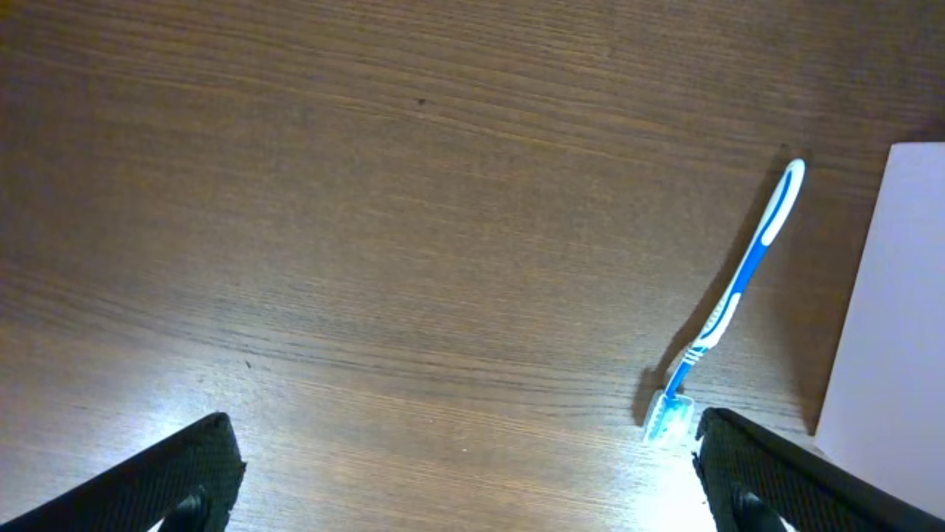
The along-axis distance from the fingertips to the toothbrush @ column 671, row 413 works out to 15.9 centimeters.
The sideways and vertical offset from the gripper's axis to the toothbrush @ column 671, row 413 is 12.4 centimeters to the right and 14.3 centimeters down.
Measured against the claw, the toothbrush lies right.
